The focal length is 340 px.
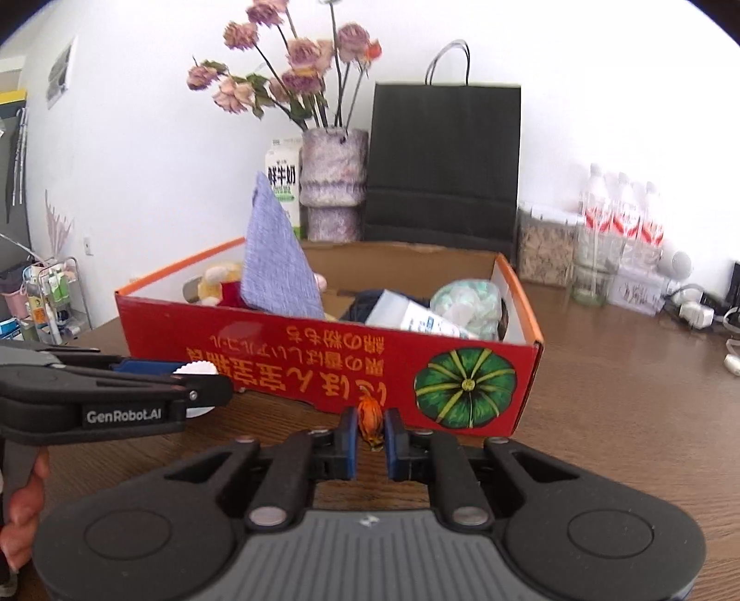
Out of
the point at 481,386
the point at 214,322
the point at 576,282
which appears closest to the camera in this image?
the point at 481,386

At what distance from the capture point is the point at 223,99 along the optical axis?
444mm

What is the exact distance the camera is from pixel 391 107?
48.9 centimetres

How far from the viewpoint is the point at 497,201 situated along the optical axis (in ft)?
1.591

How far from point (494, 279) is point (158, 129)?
1.057 metres

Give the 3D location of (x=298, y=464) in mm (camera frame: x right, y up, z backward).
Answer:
(-17, -31, -76)

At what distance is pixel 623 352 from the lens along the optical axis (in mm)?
314

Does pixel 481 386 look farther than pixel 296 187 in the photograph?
No

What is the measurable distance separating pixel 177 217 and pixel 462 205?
2.704 feet

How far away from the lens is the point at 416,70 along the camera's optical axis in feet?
1.703

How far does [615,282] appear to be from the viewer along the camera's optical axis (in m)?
0.447

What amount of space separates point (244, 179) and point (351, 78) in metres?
0.370

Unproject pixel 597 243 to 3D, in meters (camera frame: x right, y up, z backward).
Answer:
(0.359, 0.144, -0.445)

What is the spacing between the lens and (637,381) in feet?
0.851

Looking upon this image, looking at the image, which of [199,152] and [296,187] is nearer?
[296,187]

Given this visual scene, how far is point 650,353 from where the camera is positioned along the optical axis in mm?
309

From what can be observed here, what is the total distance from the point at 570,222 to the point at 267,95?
0.563 m

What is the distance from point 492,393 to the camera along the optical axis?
0.189 metres

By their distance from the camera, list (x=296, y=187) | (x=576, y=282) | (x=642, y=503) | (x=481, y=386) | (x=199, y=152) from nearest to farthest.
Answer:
(x=642, y=503)
(x=481, y=386)
(x=576, y=282)
(x=296, y=187)
(x=199, y=152)

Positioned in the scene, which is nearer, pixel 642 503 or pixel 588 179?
pixel 642 503

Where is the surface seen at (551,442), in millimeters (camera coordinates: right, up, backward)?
(121, -72, -199)

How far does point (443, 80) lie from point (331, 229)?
36.9cm

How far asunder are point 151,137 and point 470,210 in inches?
38.93
